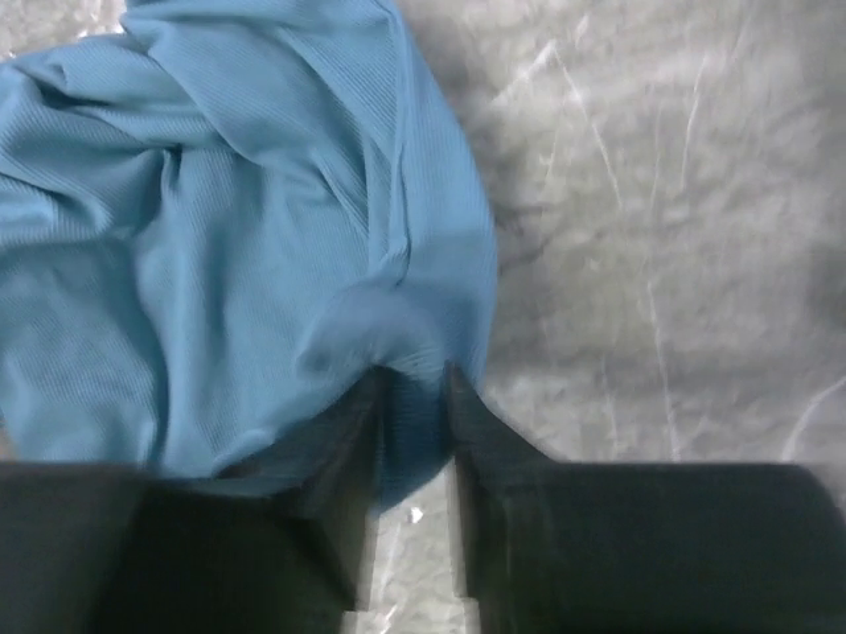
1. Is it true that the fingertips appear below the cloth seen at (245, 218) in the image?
yes
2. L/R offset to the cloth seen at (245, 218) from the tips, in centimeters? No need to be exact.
left by 8 cm
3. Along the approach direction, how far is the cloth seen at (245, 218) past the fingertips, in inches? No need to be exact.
4 in
